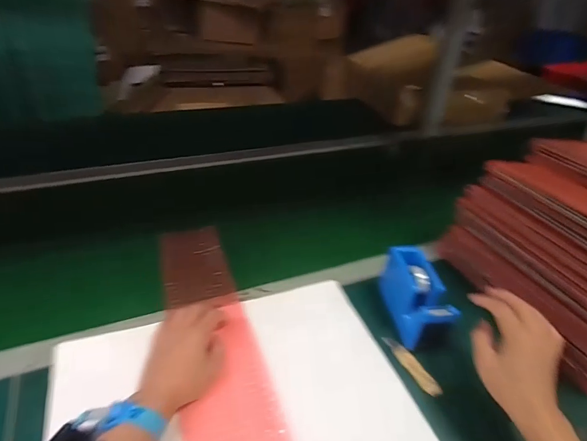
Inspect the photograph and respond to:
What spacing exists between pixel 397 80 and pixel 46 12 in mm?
1947

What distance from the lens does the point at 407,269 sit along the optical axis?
0.533 metres

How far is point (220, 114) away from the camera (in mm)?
1995

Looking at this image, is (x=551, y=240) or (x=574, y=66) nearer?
(x=551, y=240)

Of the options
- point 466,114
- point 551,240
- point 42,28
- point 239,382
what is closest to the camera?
point 239,382

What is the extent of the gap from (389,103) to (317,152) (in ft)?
1.712

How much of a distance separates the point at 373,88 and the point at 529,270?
3.396 feet

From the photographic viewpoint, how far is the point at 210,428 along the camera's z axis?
1.327ft

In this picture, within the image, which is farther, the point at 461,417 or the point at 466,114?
the point at 466,114

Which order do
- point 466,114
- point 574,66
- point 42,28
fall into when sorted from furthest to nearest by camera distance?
point 42,28, point 574,66, point 466,114

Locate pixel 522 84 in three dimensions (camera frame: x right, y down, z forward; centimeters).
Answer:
(86.5, -51.4, 144.4)

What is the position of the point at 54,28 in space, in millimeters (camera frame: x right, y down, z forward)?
(-1322, -1062, 2112)

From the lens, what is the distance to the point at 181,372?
1.397 feet

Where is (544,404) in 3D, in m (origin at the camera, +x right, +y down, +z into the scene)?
(0.251, 0.183, 0.381)

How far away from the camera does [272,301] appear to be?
56.0 centimetres

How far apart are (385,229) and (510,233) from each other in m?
0.426

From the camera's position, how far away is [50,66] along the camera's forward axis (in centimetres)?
214.2

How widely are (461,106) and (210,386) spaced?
1309mm

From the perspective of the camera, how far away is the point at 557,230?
506mm

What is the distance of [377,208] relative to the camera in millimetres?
991

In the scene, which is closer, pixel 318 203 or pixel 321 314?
pixel 321 314

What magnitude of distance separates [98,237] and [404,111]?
3.001ft

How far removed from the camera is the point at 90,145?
2286 millimetres
